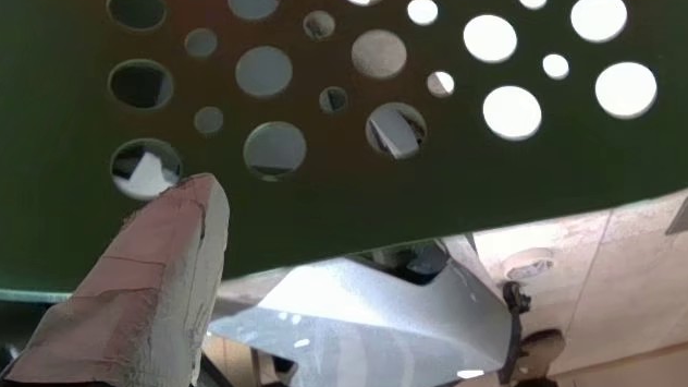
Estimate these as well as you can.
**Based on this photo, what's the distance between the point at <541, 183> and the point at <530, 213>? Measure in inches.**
0.4 inches

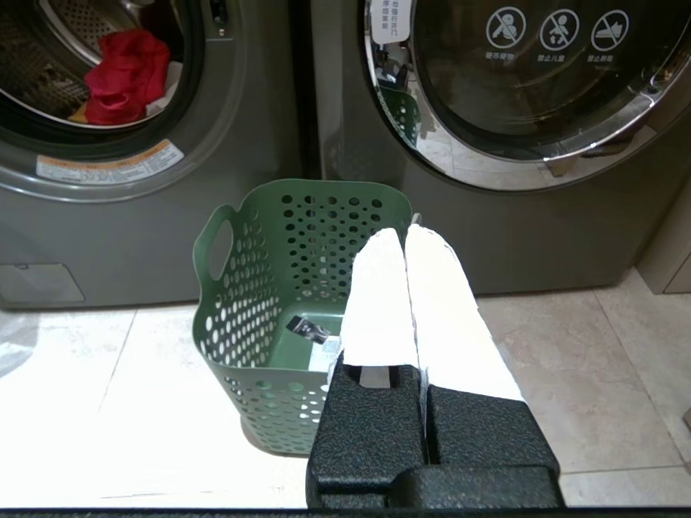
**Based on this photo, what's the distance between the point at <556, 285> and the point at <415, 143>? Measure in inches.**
19.8 inches

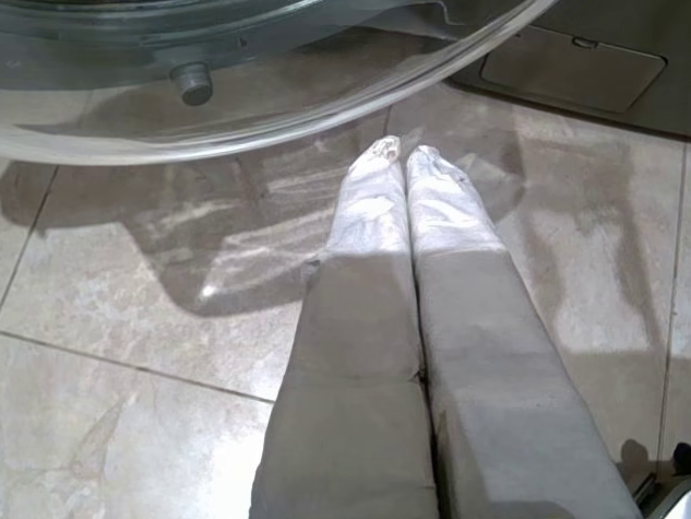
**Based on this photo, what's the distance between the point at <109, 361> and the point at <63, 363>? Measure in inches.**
1.7 inches

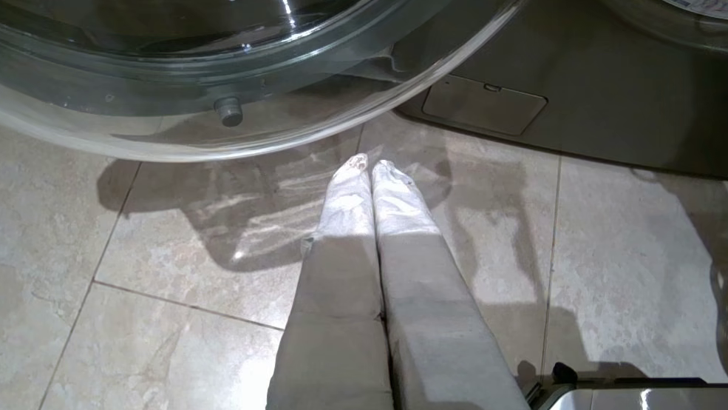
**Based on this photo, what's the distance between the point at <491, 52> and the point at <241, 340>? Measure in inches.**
20.3 inches

